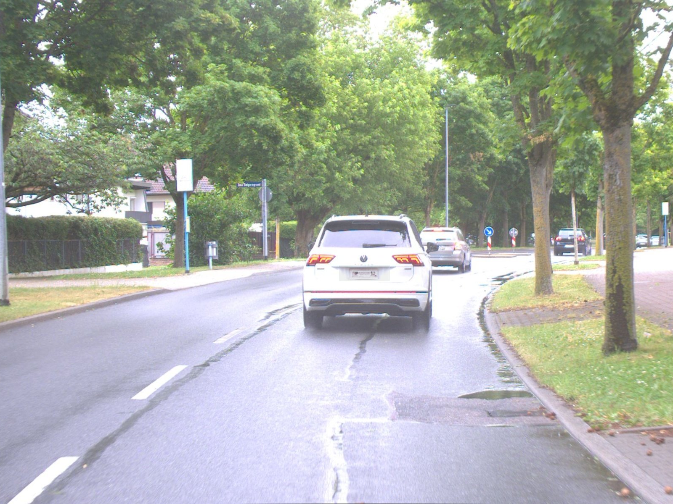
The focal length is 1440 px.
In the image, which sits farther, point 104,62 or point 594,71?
point 104,62

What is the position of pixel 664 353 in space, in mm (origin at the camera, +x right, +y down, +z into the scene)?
(3393, 1042, 14875)

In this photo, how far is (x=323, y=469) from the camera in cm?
920

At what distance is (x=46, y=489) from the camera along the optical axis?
8.40 metres

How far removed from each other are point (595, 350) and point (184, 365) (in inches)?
185

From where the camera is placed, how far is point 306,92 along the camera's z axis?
48.6 metres

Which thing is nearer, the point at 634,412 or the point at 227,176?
the point at 634,412

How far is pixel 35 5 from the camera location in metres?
25.5

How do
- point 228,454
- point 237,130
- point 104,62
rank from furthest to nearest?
point 237,130 → point 104,62 → point 228,454

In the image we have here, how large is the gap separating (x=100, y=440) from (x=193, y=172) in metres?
31.6

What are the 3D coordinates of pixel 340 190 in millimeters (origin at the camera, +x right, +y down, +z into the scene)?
(206, -3265, 77305)

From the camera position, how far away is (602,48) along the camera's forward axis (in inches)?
521

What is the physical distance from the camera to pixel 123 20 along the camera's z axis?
97.8ft

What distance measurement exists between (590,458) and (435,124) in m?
68.1

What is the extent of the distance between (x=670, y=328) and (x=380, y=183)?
59743mm

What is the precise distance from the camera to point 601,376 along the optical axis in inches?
535

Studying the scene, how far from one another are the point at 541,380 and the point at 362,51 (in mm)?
63178

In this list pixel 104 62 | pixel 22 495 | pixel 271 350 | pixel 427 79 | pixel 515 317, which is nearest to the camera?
pixel 22 495

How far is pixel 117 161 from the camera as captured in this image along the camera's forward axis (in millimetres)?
40816

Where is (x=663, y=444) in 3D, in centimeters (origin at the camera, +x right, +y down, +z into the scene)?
(228, 133, 1002)

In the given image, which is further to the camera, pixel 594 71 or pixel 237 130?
pixel 237 130

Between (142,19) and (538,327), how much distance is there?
10588mm

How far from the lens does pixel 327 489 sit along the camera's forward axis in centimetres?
862
